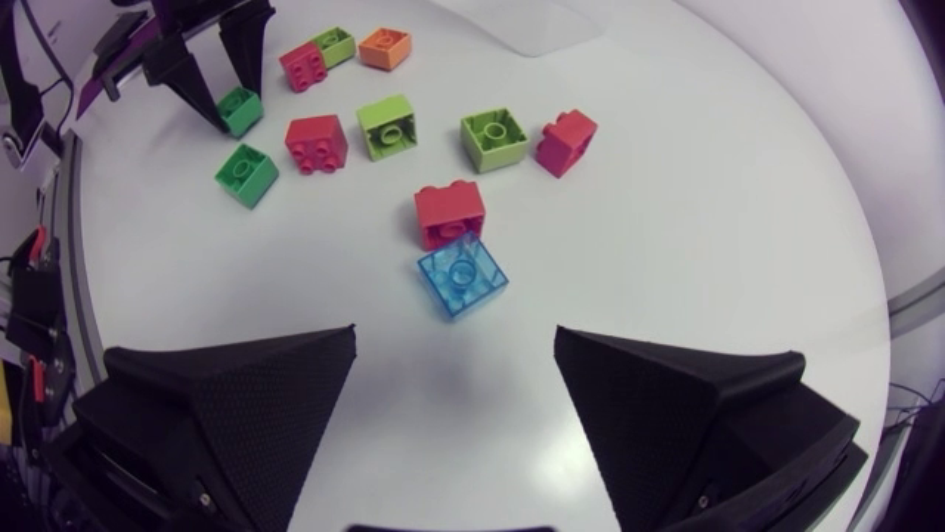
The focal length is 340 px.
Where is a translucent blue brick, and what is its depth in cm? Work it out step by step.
Location: (461, 271)
Endpoints: (433, 290), (490, 256)
Span in the image = √((490 - 433)² + (290 - 256)²) = 66 px
Physical span ≈ 3.1 cm
Distance from the camera = focal length × physical span / span in the image = 340 × 3.1 / 66 = 16.0 cm
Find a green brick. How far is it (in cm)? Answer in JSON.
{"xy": [490, 130], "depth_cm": 19.6}
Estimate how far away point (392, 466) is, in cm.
13.9
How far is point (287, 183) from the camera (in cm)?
19.8
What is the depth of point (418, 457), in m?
0.141
